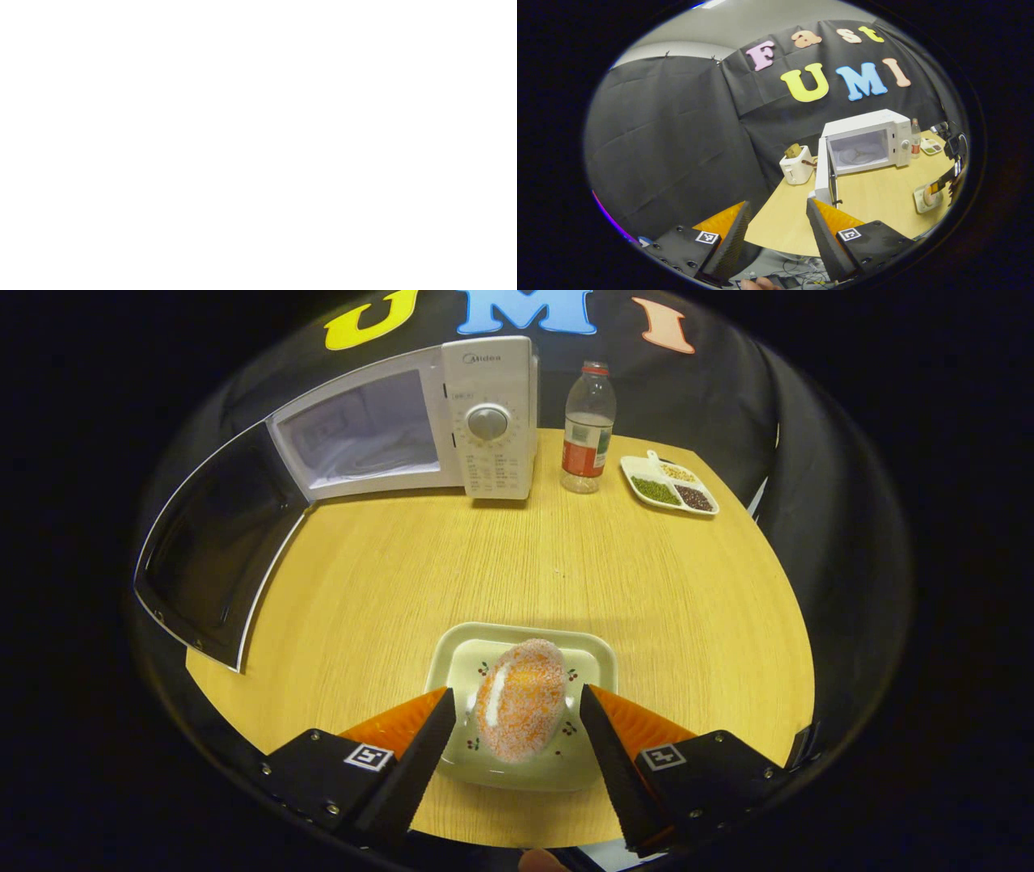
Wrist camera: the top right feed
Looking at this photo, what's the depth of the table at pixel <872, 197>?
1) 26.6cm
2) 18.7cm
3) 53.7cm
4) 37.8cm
4

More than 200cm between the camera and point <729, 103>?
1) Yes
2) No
2

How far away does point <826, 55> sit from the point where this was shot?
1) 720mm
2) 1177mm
1

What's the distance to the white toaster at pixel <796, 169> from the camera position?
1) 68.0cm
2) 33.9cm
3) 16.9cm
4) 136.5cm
1

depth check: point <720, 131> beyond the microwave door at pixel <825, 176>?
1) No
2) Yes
2

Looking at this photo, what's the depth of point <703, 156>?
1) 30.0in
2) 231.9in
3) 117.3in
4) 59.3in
1

